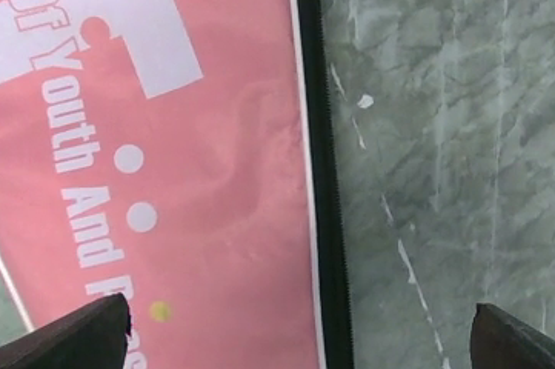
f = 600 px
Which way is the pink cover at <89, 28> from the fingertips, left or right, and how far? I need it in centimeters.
8.8 cm to the left
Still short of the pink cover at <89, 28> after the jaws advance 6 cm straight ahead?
yes
